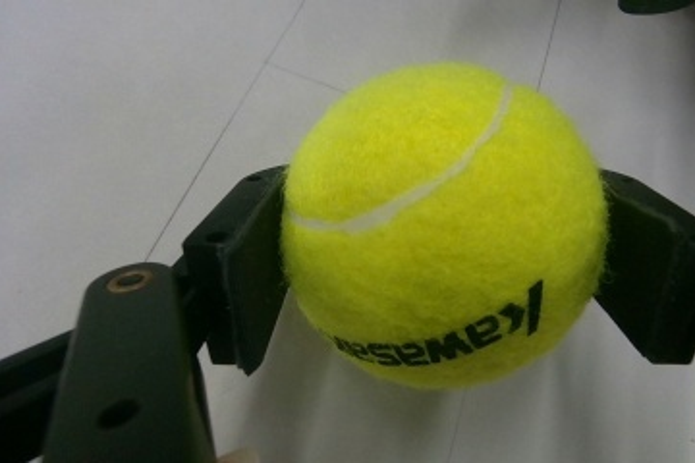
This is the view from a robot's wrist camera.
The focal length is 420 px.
### Tell me the width of the tennis ball in the real world. Tell me briefly.
Close to 2 in.

